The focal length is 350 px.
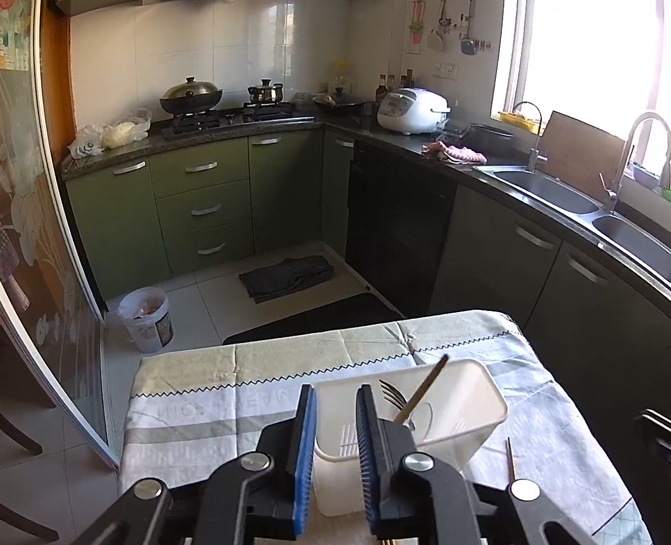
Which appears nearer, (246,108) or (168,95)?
(168,95)

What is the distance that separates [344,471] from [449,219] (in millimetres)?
1049

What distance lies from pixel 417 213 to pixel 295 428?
1237mm

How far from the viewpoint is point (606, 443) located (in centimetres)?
68.0

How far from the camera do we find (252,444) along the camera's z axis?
13.52 inches

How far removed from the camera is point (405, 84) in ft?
5.551

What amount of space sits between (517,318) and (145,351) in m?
1.481

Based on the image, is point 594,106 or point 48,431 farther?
point 594,106

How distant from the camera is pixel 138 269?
153.3 centimetres

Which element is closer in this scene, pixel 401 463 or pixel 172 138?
pixel 401 463

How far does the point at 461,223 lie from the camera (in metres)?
1.083

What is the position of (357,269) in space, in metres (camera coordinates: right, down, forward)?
(0.115, -0.015, 1.771)

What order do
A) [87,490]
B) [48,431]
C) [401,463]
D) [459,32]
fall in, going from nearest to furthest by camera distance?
1. [401,463]
2. [87,490]
3. [48,431]
4. [459,32]

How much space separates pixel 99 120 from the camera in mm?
1455

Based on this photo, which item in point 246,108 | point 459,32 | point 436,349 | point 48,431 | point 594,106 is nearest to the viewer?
point 436,349

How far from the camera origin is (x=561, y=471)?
1.006 feet

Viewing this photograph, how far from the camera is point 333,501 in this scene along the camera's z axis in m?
0.244

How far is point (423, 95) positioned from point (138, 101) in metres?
1.492

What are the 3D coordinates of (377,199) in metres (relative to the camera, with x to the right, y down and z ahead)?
(0.178, -0.313, 1.450)

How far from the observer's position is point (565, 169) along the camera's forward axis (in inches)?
43.50

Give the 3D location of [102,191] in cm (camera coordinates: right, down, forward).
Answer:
(-101.2, -38.8, 123.9)

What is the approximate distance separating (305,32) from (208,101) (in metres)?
0.884

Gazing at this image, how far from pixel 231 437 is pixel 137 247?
4.719 ft
